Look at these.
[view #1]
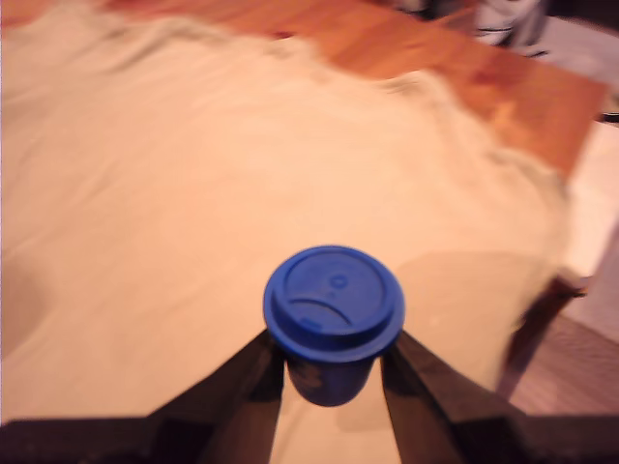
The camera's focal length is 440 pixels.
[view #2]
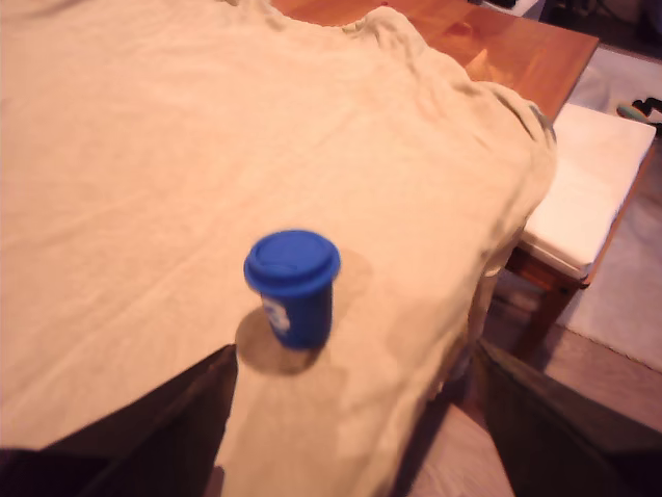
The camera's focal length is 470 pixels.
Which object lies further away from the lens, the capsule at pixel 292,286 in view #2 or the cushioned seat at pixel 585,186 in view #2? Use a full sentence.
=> Between the capsule at pixel 292,286 in view #2 and the cushioned seat at pixel 585,186 in view #2, the object deeper in the scene is the cushioned seat.
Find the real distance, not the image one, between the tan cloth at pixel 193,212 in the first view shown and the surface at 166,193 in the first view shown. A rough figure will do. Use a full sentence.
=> The direct distance between the tan cloth at pixel 193,212 in the first view shown and the surface at 166,193 in the first view shown works out to 0.03 m.
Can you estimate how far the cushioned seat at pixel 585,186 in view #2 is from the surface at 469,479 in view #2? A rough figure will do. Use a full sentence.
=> The actual distance between the surface at 469,479 in view #2 and the cushioned seat at pixel 585,186 in view #2 is close to 0.56 m.
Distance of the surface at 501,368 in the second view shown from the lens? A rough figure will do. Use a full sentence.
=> From the lens, the surface at 501,368 in the second view shown is about 0.11 m away.
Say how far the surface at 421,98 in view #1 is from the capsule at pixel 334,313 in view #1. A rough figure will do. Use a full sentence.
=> The distance separating the surface at 421,98 in view #1 and the capsule at pixel 334,313 in view #1 is roughly 0.34 m.
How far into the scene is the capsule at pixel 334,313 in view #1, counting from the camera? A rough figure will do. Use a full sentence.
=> In camera coordinates, the capsule at pixel 334,313 in view #1 has a depth of 0.10 m.
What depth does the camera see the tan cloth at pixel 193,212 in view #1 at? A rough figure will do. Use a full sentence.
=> The camera sees the tan cloth at pixel 193,212 in view #1 at a depth of 0.31 m.
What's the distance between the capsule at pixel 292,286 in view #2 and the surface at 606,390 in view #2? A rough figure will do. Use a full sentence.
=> The capsule at pixel 292,286 in view #2 and the surface at 606,390 in view #2 sit about 1.11 m from each other.
